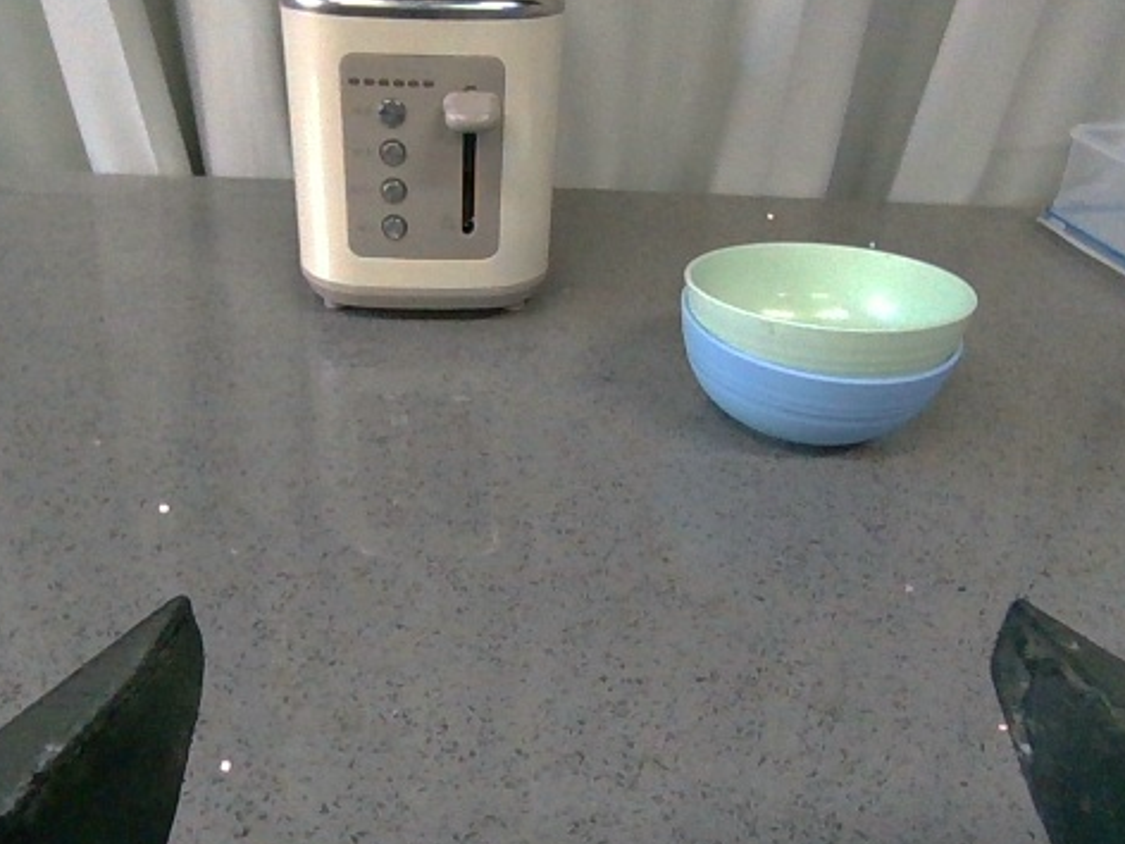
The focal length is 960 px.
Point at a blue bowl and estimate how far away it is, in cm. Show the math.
Pixel: (794, 406)
Endpoints: (690, 360), (926, 405)
Span in the image = sqrt((926 - 690)**2 + (405 - 360)**2) = 240 px
True span ~ 10.9 cm
Distance from the camera = focal length * true span / span in the image = 960 * 10.9 / 240 = 43.6 cm
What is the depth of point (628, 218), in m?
0.755
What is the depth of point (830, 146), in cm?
77.0
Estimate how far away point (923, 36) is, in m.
0.738
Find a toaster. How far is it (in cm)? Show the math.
Pixel: (423, 48)
Endpoints: (291, 125), (554, 125)
Span in the image = 554 - 291 = 263 px
True span ~ 14.2 cm
Distance from the camera = focal length * true span / span in the image = 960 * 14.2 / 263 = 51.8 cm
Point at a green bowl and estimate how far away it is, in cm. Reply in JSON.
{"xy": [756, 289], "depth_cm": 50.6}
